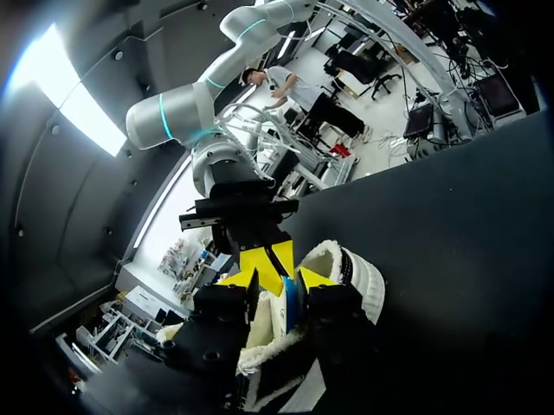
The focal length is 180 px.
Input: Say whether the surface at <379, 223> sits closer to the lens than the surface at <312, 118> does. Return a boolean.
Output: true
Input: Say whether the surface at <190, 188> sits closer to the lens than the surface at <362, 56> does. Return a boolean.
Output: false
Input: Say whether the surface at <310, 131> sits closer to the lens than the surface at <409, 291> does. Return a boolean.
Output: false
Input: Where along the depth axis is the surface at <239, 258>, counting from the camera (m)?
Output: Depth: 0.14 m.
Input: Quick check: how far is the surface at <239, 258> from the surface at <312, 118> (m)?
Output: ~2.36 m
